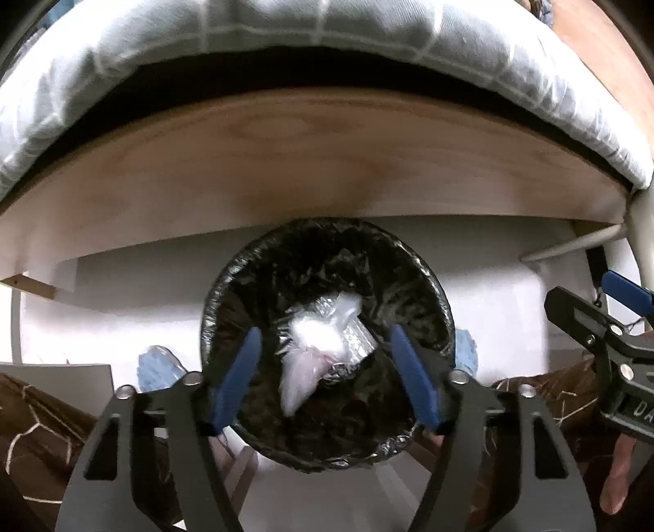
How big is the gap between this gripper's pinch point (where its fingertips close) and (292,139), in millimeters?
126

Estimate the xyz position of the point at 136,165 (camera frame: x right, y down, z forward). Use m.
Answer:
(-0.139, -0.076, 0.136)

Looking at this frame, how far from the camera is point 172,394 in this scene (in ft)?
0.204

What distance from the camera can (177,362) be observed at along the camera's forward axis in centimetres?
43.3

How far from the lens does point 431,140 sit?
0.163 metres

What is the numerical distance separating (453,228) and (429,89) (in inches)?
20.72

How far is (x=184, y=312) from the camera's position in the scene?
1.563 feet

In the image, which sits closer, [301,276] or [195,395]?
[195,395]

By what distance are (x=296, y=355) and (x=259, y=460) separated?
303mm

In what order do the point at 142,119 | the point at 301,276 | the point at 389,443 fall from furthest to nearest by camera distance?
the point at 301,276 > the point at 389,443 > the point at 142,119

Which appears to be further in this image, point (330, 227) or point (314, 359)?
point (314, 359)

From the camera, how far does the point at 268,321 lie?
1.310ft

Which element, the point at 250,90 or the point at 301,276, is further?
the point at 301,276

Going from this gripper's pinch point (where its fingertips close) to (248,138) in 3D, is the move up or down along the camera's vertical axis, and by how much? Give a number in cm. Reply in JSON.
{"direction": "up", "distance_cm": 12.1}

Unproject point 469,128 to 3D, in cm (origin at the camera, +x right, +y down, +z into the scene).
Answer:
(11.1, -10.7, 14.7)

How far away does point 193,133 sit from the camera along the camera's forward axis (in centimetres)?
12.8

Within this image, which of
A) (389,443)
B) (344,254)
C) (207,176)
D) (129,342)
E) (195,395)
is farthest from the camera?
(129,342)

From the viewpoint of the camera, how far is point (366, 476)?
424 millimetres

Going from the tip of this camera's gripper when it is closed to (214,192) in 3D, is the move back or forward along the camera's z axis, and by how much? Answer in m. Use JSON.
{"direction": "forward", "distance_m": 0.065}

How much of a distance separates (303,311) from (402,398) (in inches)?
8.41

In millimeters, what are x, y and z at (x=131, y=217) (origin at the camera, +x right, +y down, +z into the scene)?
(-195, -52, 195)

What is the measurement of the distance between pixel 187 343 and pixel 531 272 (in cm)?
94.9

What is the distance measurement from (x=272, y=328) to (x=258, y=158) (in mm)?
301

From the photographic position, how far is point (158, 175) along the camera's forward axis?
155mm

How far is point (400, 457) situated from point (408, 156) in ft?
1.943

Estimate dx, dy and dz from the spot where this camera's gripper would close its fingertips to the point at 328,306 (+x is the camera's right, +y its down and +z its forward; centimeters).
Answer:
(0.7, 2.8, 28.7)

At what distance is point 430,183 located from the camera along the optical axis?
0.224 meters
